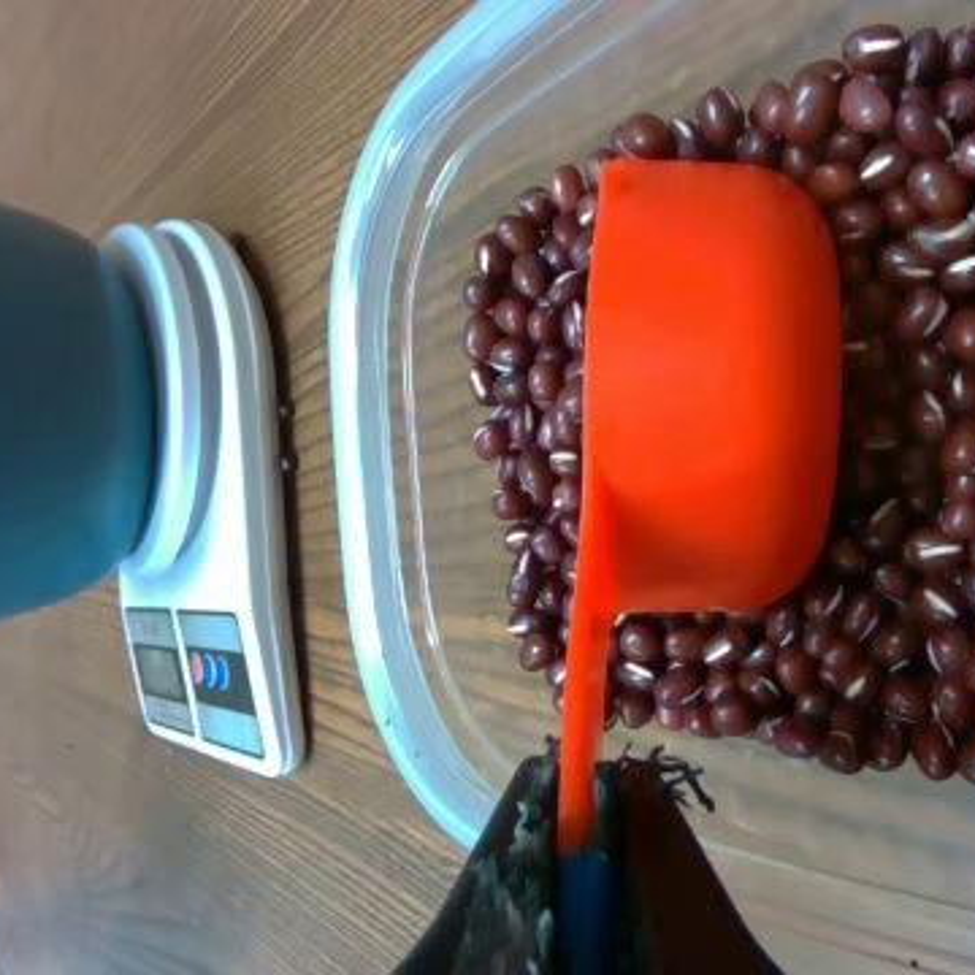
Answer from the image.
**Is the orange scoop less than 30 mm from the gripper's fingertips? Write 1 for yes and 0 for no.**
0

**Looking down the gripper's axis, how far ahead of the tips is the blue bowl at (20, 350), in millimetres? Number only.**
194

**gripper pushed 100 mm where it points... still short of the white scale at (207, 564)? Write 1 for yes and 0 for no.**
1

**My fingers vs the blue bowl: how far apart, left to right, in millimetres? Number only. Count right as positive.**
-188

**hmm, the white scale... left of my hand or right?**
left

